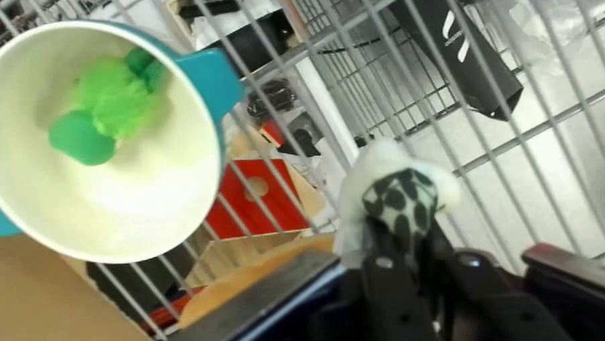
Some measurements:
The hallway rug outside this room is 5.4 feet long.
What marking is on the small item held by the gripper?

Dark spots or patches

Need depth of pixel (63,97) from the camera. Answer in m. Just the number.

0.277

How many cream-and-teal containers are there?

One

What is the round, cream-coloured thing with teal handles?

A pot or bowl

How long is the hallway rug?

5.4 feet

